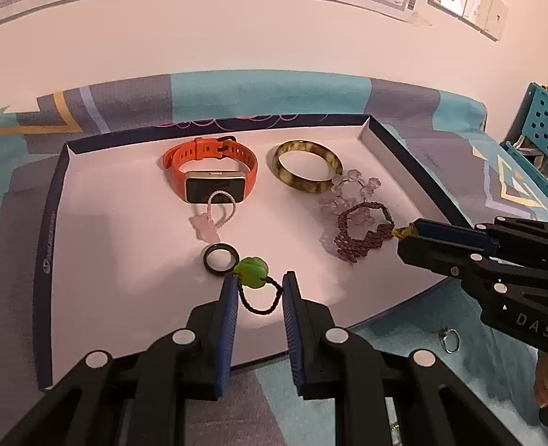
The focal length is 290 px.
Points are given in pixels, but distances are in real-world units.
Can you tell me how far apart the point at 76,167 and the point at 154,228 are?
3.69 inches

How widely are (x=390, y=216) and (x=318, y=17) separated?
0.23 meters

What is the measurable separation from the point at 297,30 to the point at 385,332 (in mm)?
303

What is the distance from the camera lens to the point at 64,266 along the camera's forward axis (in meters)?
0.14

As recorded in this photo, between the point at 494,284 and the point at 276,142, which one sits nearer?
the point at 494,284

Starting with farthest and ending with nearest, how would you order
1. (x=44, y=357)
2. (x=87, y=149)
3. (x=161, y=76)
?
1. (x=161, y=76)
2. (x=87, y=149)
3. (x=44, y=357)

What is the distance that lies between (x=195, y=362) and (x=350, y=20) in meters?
0.36

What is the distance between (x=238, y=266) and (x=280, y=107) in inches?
9.40

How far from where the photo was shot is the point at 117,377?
6.4 cm

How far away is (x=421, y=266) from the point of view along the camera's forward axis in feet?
0.50

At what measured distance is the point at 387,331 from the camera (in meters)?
0.17

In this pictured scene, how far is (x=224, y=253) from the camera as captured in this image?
18.0 centimetres

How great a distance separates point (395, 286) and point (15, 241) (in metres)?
0.28

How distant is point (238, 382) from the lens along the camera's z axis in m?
0.13

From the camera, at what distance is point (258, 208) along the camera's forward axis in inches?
8.26

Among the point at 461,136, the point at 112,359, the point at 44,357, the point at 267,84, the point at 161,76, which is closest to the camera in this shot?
the point at 112,359

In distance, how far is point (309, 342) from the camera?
80 mm

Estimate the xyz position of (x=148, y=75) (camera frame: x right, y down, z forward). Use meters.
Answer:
(-0.126, -0.149, 0.245)

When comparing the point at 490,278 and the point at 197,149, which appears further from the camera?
the point at 197,149

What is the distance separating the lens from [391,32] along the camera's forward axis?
0.30 m

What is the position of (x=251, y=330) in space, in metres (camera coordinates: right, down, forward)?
(-0.012, 0.060, 0.152)

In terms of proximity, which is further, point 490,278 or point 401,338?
point 401,338

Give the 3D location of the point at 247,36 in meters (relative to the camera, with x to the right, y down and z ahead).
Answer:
(-0.025, -0.193, 0.256)
